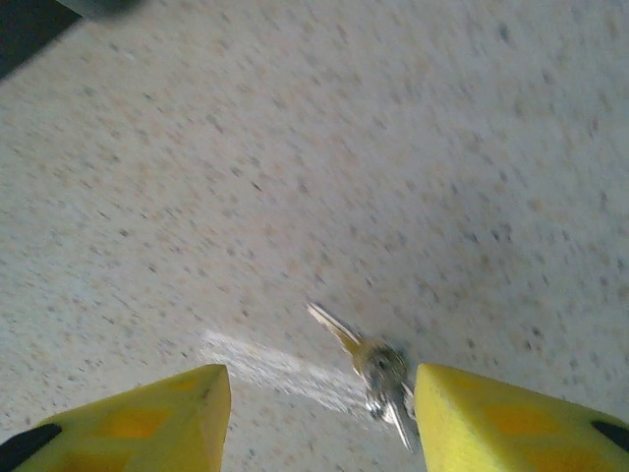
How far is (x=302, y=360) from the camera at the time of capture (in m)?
0.160

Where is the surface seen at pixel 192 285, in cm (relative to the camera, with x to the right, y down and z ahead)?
(-5.7, 2.1, 17.7)

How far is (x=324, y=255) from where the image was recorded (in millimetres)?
153

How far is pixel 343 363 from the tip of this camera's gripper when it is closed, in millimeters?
62

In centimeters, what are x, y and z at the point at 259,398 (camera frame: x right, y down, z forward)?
(-2.5, 7.0, 16.8)

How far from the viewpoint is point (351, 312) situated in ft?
0.494

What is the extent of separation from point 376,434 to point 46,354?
19.0 centimetres

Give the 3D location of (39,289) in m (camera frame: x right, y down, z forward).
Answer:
(-0.156, 0.028, 0.215)

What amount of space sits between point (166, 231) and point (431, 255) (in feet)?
0.394

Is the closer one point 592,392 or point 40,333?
point 592,392

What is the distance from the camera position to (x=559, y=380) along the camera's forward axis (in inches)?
4.96

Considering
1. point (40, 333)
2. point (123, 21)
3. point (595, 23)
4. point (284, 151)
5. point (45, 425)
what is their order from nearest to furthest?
point (45, 425), point (595, 23), point (284, 151), point (123, 21), point (40, 333)

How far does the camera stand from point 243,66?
161 mm

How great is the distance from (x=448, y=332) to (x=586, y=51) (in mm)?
101

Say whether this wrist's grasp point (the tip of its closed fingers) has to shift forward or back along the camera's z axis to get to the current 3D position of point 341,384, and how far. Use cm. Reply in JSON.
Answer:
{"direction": "forward", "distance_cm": 6.1}

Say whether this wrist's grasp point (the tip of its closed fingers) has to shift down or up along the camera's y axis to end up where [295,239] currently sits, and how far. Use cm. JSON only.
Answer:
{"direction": "up", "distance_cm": 3.5}

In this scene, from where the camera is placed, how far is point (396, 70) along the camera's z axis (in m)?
0.139

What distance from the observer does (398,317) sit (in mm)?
144

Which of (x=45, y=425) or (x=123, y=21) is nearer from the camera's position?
(x=45, y=425)

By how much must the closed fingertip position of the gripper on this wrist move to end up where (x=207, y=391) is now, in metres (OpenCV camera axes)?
(-0.023, -0.004, -0.016)

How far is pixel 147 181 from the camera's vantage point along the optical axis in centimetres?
18.3

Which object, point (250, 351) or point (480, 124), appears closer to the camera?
point (480, 124)

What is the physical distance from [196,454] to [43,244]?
19.6cm

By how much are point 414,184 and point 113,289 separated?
0.513 feet

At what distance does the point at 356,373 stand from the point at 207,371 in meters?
0.081

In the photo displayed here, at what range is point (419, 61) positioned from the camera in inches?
5.36

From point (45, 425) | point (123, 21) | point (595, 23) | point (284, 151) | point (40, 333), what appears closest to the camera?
point (45, 425)
